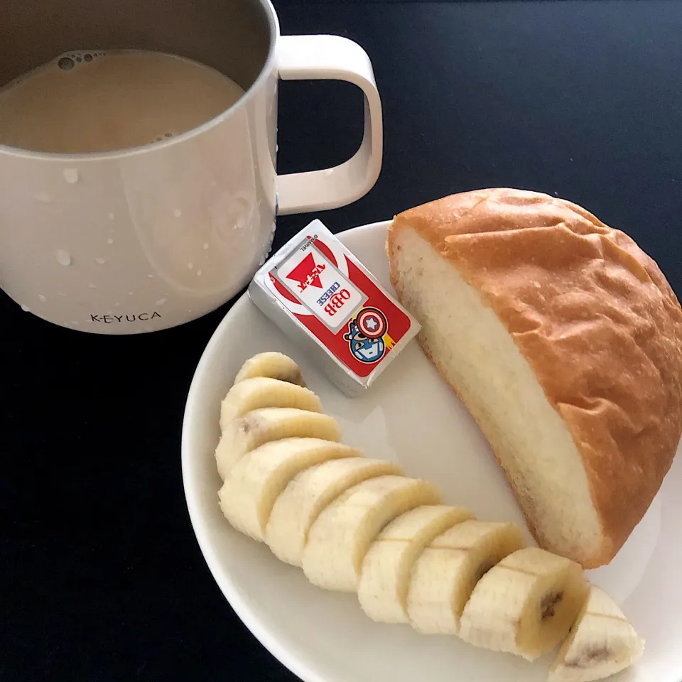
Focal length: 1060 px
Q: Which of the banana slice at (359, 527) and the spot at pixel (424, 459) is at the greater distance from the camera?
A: The spot at pixel (424, 459)
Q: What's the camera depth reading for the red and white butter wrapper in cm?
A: 29.9 cm
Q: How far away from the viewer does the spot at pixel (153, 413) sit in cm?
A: 29.5 cm
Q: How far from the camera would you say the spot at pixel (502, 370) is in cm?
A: 29.1 cm
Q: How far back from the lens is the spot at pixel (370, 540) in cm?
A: 25.7 cm
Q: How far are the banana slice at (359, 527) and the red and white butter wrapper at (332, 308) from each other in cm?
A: 7.2 cm
